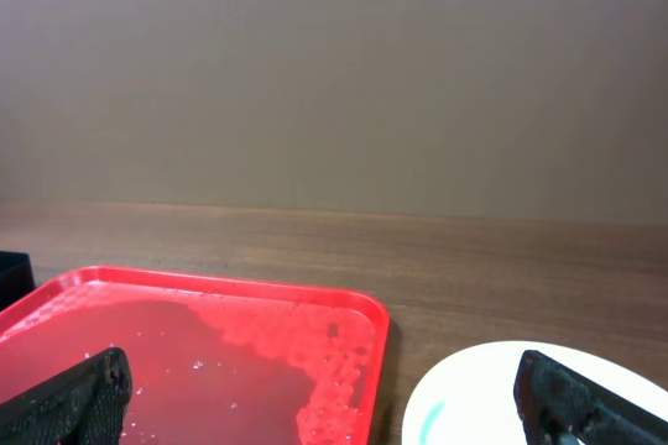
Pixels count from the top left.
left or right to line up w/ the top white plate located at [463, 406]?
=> right
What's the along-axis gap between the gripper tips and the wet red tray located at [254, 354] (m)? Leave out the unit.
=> 0.207
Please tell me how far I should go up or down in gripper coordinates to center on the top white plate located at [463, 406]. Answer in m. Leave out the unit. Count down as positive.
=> 0.173
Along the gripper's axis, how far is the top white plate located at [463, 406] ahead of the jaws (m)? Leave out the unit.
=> 0.138
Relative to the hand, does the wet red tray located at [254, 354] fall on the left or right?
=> left
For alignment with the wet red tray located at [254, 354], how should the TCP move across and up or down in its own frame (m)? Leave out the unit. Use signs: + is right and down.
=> -0.063, 0.189
